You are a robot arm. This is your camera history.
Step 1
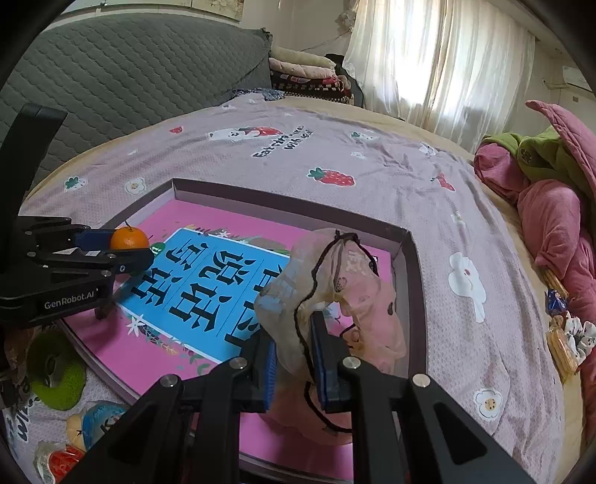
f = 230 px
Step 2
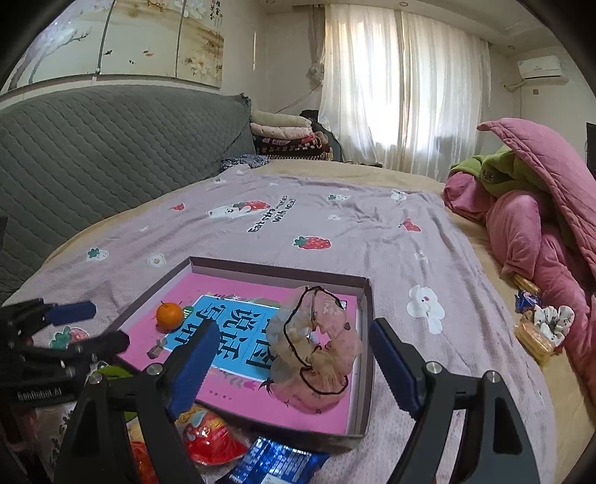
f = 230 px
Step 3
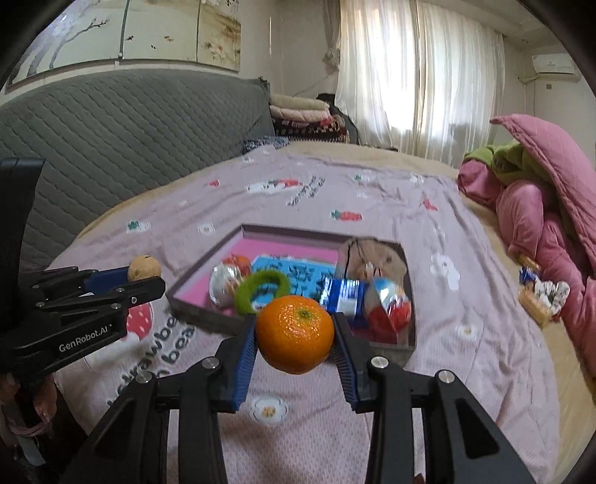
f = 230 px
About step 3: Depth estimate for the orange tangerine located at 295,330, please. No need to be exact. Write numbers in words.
Ninety-seven millimetres.
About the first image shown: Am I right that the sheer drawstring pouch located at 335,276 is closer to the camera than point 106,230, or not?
Yes.
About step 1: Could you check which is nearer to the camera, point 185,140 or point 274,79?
Point 185,140.
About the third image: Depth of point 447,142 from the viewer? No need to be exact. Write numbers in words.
Two thousand twenty-one millimetres.
